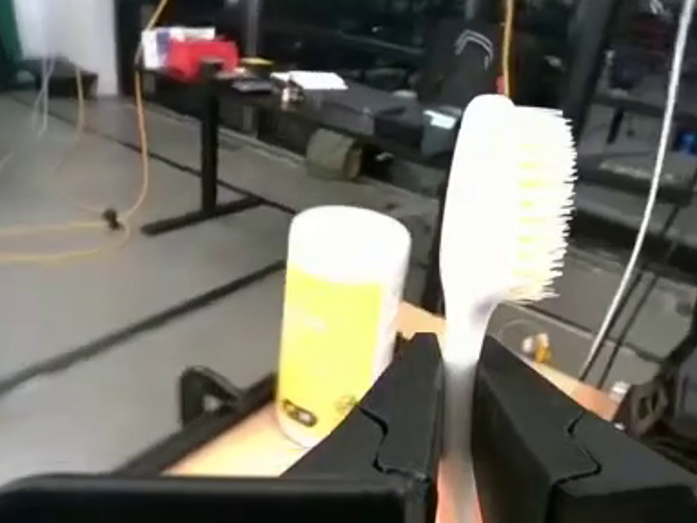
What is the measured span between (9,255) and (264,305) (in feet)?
3.611

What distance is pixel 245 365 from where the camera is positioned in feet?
6.854

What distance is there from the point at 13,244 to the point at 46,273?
0.316 m

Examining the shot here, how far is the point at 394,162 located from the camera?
3.763 m

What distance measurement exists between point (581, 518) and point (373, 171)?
3.830 m

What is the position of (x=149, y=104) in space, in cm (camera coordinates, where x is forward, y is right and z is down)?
(489.2, -160.5, -127.7)

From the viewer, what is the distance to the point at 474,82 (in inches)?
112.28

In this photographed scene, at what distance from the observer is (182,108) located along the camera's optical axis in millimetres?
4645

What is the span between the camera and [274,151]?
4.228 m

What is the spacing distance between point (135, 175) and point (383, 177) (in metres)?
1.511

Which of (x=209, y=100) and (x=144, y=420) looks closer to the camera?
(x=144, y=420)

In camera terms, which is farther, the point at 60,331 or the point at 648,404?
the point at 60,331

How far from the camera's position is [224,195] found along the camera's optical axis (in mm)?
3415

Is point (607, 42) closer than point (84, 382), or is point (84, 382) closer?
point (607, 42)

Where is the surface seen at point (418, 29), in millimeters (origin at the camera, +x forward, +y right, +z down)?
(3396, 412, -1352)

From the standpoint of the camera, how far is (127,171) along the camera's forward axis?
3588mm

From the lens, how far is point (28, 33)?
4655 mm

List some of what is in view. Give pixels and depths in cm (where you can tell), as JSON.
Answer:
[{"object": "white-headed toothbrush", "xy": [512, 189]}, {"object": "station", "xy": [340, 318], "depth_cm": 50.6}]
